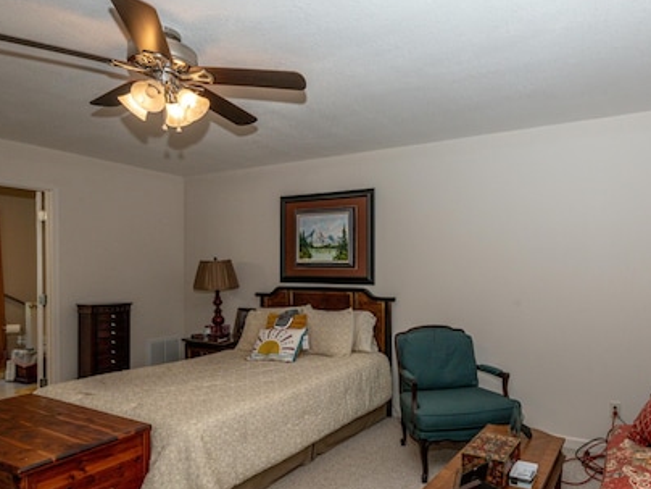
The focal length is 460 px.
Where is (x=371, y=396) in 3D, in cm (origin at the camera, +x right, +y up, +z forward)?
(40, -127, 371)

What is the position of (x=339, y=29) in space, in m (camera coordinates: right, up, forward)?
(0.08, 0.97, 2.17)

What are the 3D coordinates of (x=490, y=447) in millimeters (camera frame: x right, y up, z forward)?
(816, -1004, 2085)

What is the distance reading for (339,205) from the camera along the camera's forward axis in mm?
4479

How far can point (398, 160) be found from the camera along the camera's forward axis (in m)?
4.13

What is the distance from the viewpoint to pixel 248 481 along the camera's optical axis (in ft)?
8.85

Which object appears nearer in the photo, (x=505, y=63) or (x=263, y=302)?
(x=505, y=63)

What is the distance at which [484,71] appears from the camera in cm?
250

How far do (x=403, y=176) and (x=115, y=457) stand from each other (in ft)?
9.69

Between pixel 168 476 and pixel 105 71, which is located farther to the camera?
pixel 105 71

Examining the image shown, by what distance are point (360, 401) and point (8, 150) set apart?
3.73 metres

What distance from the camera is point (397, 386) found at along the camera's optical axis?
4.10 meters

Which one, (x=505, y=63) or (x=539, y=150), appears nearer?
(x=505, y=63)

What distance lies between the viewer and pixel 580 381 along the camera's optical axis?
310cm

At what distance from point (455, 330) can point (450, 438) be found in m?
1.00

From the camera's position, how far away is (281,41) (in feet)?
7.62

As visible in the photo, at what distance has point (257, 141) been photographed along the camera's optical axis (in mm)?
4135

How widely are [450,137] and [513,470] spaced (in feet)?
8.74

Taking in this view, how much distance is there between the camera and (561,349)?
320 cm

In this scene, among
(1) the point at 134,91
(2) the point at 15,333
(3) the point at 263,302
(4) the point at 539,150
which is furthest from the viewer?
(2) the point at 15,333

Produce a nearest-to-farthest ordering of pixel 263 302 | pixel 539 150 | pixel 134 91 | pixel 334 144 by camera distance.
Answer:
pixel 134 91
pixel 539 150
pixel 334 144
pixel 263 302

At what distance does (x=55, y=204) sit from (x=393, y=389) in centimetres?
361

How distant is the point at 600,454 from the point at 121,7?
3.67 meters
